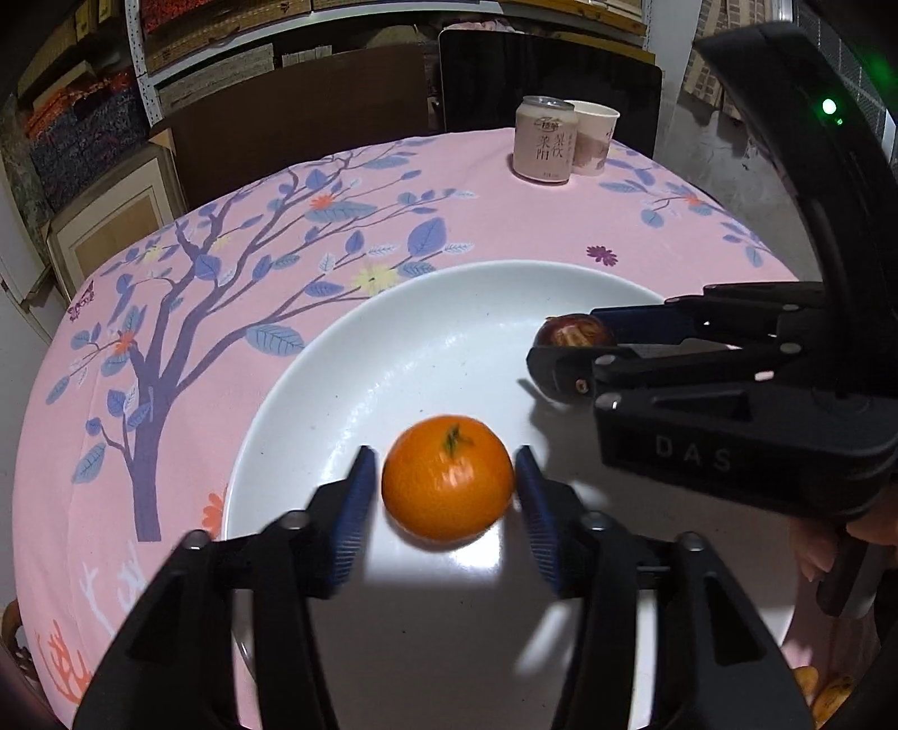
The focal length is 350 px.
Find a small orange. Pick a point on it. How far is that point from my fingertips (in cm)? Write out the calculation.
Where the fingertips would meet: at (443, 460), depth ≈ 13.1 cm
Small orange: at (447, 482), depth ≈ 9.8 cm
Forward = object depth − fingertip depth = 9.8 − 13.1 = -3.3 cm
Right of the fingertips ≈ 0.1 cm
Down from the fingertips ≈ -0.2 cm
Distance = √(forward² + right² + down²) = √((-3.3)² + 0.1² + (-0.2)²) = 3.3 cm
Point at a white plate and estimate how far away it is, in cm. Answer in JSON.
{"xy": [456, 639], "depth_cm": 10.0}
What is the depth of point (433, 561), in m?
0.12
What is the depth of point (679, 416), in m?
0.06
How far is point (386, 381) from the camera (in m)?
0.16
